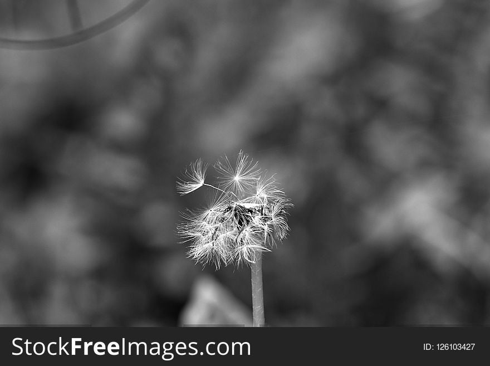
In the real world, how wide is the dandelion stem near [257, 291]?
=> 0.4 cm.
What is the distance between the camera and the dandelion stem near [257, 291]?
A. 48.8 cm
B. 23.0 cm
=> B. 23.0 cm
